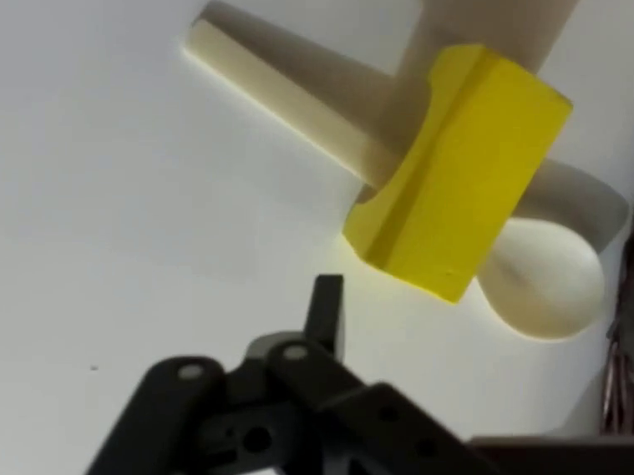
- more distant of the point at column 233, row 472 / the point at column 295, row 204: point at column 295, row 204
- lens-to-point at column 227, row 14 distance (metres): 0.165
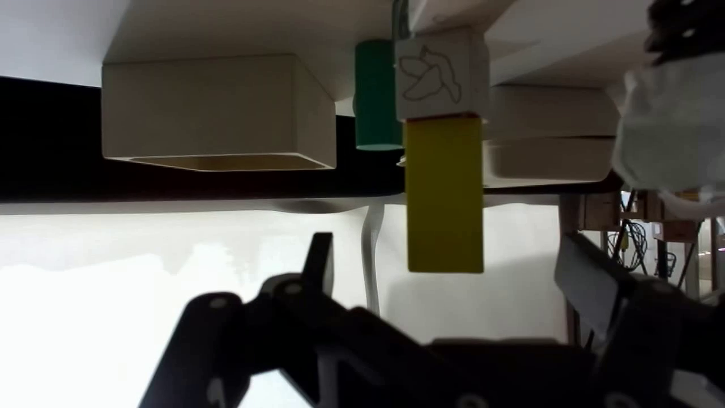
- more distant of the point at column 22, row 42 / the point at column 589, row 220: point at column 589, row 220
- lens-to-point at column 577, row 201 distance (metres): 2.049
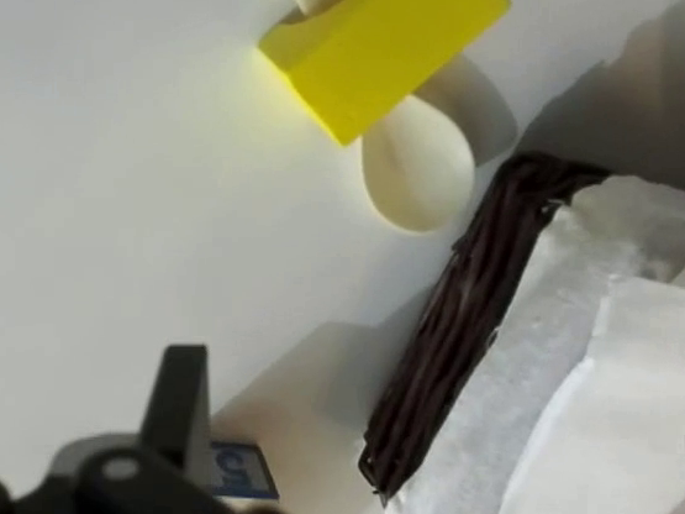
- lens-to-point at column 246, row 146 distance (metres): 0.279
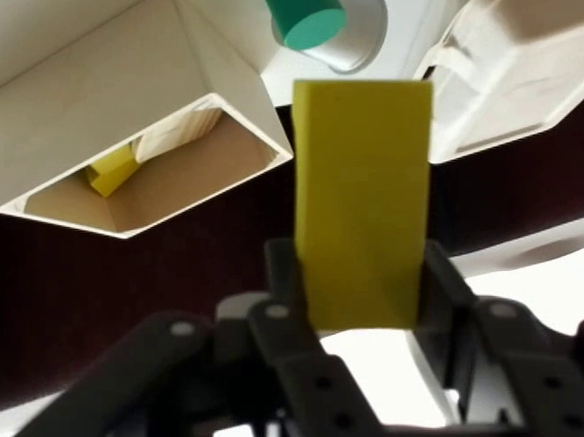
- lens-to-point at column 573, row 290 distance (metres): 1.575
